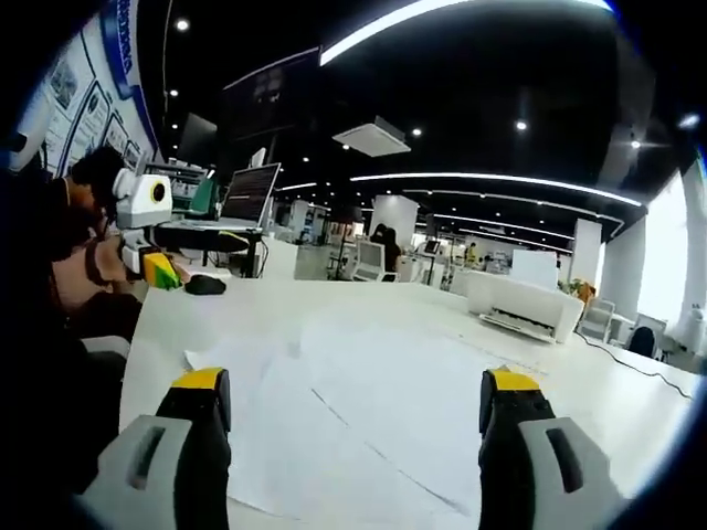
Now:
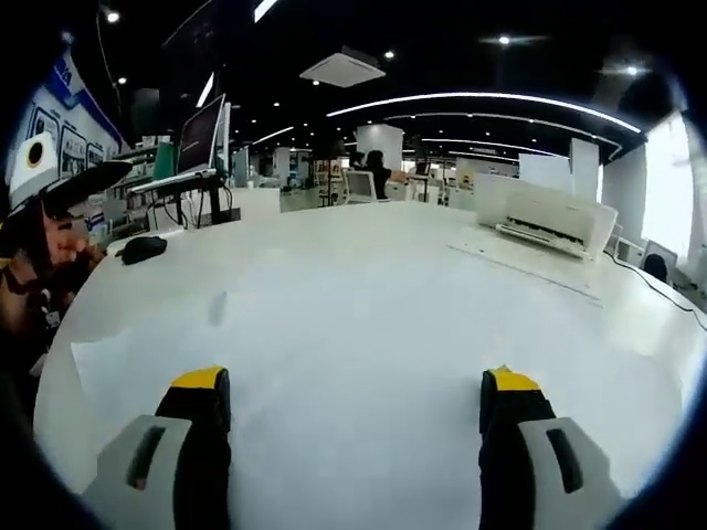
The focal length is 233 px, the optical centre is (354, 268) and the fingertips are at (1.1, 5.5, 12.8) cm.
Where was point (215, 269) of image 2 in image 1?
[266, 320]
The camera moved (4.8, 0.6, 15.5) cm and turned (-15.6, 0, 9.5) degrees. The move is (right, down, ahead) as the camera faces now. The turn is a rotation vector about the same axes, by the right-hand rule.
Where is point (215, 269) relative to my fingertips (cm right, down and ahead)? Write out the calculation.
Same point in image 1: (266, 320)
Lens distortion: too large to triangulate
Depth ≈ 24.9 cm
Right of the camera ≈ -16.9 cm
Down from the camera ≈ 0.2 cm
From the fingertips = (right, down, depth) - fingertips = (-16.9, 0.2, 24.9) - (1.1, 5.5, 12.8) = (-18.0, -5.3, 12.1) cm
Between the fingers? no
